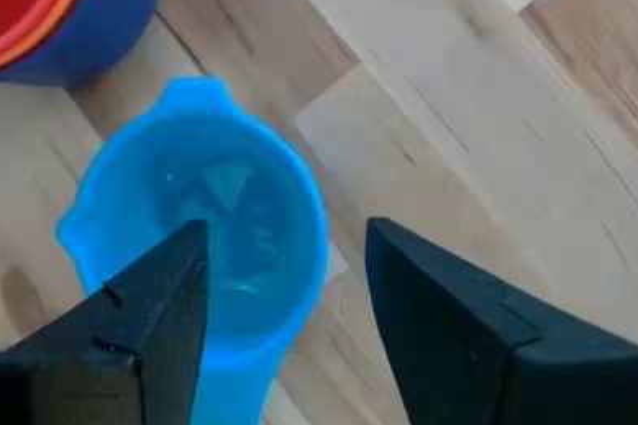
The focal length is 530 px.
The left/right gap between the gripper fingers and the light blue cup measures 0.025 m to the left.
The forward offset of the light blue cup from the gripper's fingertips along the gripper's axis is 0.056 m.
